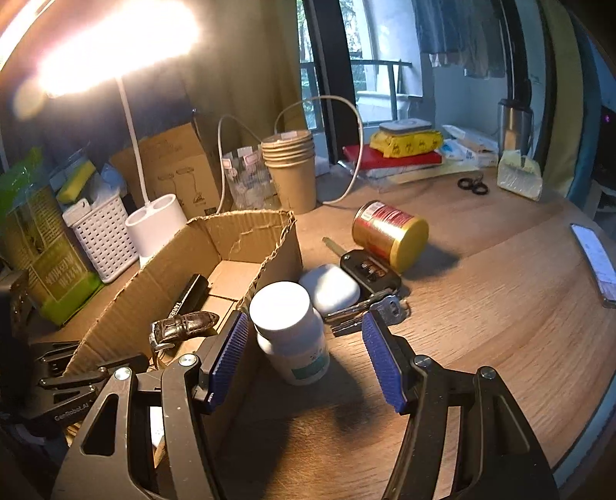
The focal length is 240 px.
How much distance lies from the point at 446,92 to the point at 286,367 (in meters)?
2.518

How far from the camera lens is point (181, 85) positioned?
0.304 metres

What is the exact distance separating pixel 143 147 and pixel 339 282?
0.323 metres

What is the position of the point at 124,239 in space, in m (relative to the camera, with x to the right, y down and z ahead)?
(-0.287, -0.020, 0.300)

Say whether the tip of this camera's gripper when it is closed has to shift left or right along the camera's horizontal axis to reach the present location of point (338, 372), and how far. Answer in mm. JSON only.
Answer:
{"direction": "right", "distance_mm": 25}

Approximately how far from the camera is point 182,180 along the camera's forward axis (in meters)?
0.323

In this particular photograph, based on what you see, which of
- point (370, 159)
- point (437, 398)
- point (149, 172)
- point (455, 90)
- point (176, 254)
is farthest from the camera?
point (455, 90)

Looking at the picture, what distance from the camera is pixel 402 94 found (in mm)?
1741

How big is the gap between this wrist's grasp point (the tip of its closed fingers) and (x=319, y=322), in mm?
11

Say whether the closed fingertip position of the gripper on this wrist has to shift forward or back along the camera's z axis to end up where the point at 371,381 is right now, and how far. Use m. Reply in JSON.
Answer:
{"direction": "forward", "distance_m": 0.021}

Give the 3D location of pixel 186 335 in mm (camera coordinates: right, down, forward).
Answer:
(-76, 54, 132)

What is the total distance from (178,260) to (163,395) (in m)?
0.199

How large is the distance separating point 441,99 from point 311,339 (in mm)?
2463

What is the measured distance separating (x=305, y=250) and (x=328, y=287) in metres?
0.088

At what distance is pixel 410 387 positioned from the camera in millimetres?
67

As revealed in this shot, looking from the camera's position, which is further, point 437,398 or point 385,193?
point 385,193

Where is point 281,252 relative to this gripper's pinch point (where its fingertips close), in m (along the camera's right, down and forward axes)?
(-0.019, -0.037, 0.056)

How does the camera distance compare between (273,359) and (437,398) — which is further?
(273,359)

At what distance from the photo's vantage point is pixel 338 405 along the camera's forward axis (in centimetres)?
14.0

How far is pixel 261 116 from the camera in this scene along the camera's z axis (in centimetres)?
39.9

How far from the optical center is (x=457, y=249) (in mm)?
234

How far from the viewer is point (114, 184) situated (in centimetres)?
28.5

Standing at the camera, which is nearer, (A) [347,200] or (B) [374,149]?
(A) [347,200]

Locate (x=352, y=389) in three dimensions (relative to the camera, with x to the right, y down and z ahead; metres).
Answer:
(0.034, 0.099, 0.149)

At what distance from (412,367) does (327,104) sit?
1.964ft

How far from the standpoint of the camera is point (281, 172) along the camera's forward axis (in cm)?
30.4

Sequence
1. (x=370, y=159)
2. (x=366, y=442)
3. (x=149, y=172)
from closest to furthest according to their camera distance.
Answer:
(x=366, y=442) < (x=149, y=172) < (x=370, y=159)
